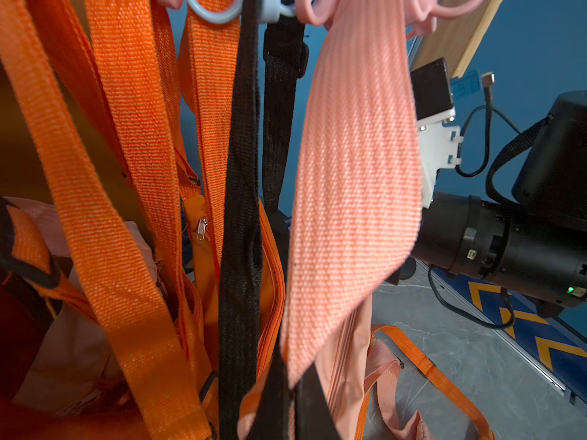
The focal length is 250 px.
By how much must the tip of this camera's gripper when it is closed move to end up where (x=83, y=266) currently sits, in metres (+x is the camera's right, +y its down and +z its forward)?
(-0.083, -0.032, 0.002)

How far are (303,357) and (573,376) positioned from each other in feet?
2.758

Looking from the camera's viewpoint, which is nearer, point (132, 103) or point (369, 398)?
point (132, 103)

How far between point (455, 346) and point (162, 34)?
2.224 ft

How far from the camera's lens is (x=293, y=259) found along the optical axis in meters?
0.073

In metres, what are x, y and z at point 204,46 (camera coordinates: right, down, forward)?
(-0.045, -0.083, 0.125)

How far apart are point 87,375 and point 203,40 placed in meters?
0.389

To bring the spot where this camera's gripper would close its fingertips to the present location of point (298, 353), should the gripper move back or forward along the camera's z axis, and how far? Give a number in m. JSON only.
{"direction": "back", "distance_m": 0.025}

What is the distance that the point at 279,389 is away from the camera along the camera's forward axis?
7.0 cm

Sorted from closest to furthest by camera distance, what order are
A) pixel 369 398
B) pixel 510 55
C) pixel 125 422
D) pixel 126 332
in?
1. pixel 126 332
2. pixel 125 422
3. pixel 369 398
4. pixel 510 55

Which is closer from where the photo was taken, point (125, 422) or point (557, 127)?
point (557, 127)

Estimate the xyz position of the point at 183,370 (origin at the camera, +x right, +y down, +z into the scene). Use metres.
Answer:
(-0.057, 0.073, 0.129)

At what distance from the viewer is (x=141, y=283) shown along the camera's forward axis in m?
0.108

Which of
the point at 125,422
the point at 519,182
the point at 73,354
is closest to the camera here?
the point at 519,182

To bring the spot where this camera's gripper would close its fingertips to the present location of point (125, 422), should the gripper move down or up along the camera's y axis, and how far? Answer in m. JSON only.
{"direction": "down", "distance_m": 0.098}

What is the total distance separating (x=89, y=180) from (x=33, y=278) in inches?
2.14

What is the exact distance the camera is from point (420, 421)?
0.397m

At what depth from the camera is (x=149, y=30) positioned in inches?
4.15

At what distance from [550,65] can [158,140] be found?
669 mm

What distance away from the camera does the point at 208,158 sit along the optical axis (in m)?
0.152

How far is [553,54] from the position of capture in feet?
1.438

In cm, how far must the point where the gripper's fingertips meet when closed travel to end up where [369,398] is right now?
43.8

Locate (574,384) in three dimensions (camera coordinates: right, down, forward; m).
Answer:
(0.622, 0.341, 0.548)

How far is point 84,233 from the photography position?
94mm

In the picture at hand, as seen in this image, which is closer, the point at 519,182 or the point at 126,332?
the point at 126,332

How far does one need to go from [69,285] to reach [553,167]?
0.899 feet

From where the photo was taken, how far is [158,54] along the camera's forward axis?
118mm
